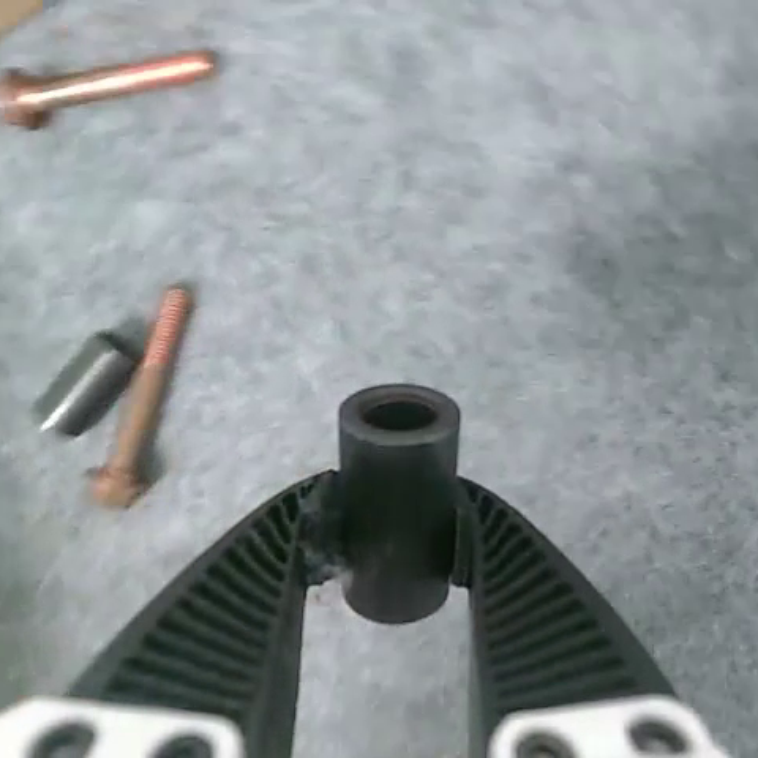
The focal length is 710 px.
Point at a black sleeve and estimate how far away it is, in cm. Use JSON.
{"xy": [398, 460], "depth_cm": 10.9}
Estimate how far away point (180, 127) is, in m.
0.246
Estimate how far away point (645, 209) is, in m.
0.224
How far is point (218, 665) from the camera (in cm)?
8.4
